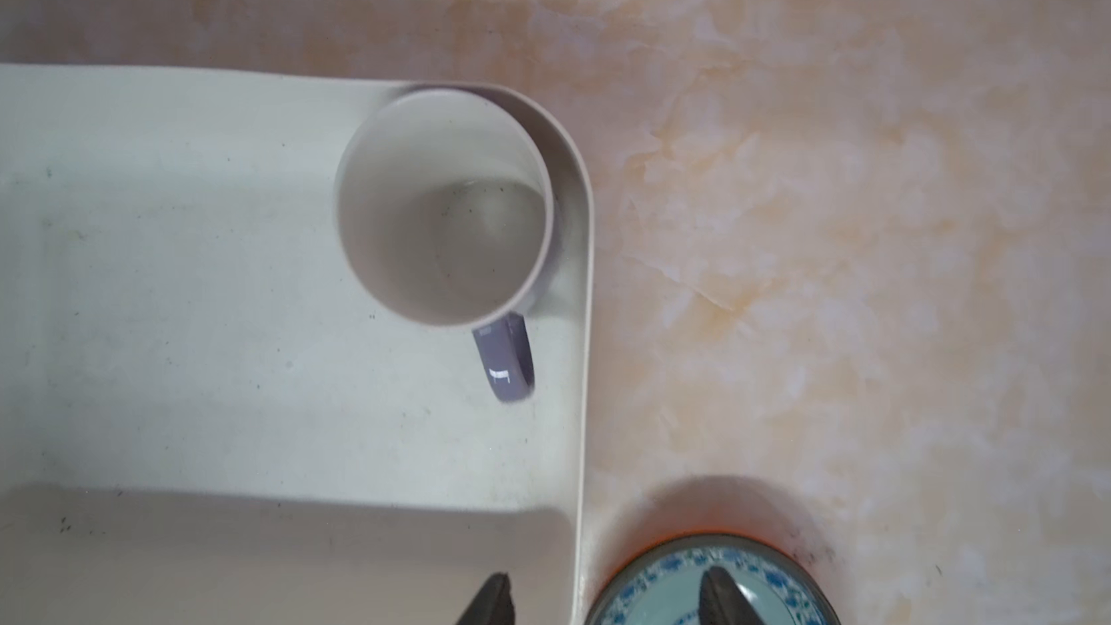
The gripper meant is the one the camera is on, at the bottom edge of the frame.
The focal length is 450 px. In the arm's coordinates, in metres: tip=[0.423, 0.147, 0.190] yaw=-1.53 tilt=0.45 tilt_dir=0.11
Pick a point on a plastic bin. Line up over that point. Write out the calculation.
Plastic bin: pixel (191, 305)
Spot straight below the gripper: (610, 421)
Gap right in the image ≈ -0.246 m
Gap up in the image ≈ 0.066 m
Image right, in the arm's axes = (cos(yaw), sin(yaw)) = (cos(-1.53), sin(-1.53)) = (0.041, -0.999)
Image up, in the arm's axes = (-sin(yaw), cos(yaw)) = (0.999, 0.041)
Move = gap right * image right + gap up * image up = -0.246 * (0.041, -0.999) + 0.066 * (0.999, 0.041) = (0.056, 0.248) m
New position = tip + move = (0.423, 0.147) + (0.056, 0.248) = (0.479, 0.395) m
Length of the move = sqrt(0.056^2 + 0.248^2) = 0.254 m
Already lined up (within 0.02 m)? 0.254 >= 0.02, so no
